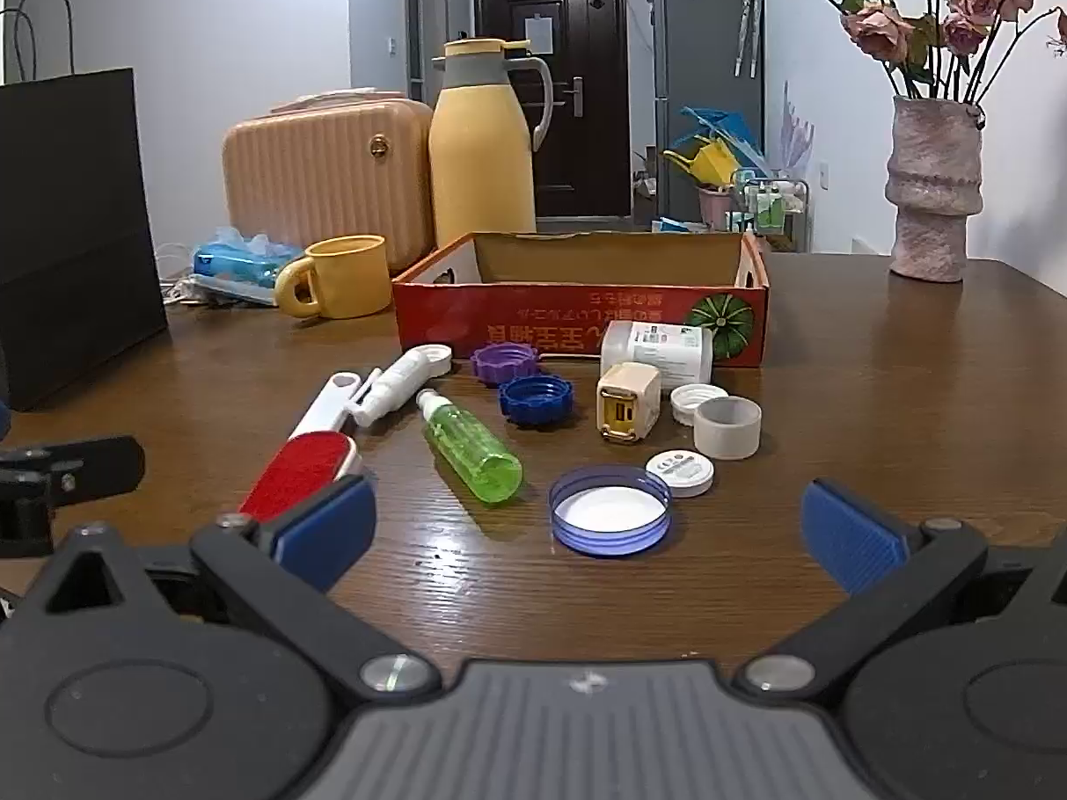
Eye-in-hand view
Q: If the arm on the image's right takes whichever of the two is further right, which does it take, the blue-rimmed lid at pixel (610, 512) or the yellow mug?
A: the blue-rimmed lid
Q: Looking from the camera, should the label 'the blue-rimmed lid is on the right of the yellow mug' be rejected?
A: no
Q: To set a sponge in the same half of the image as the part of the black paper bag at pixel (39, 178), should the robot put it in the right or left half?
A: left
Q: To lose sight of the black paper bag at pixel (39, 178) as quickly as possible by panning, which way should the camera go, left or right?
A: right
